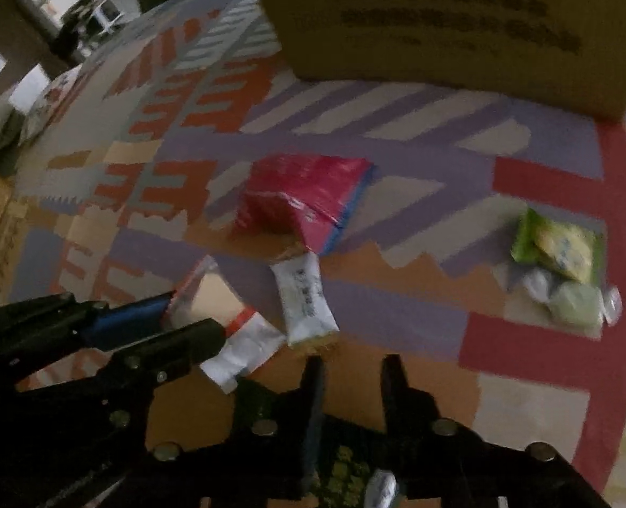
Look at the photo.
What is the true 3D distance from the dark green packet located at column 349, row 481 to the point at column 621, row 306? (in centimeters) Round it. roughly 15 centimetres
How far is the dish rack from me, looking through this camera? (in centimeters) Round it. not in frame
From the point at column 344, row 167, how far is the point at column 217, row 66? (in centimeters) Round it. roughly 23 centimetres
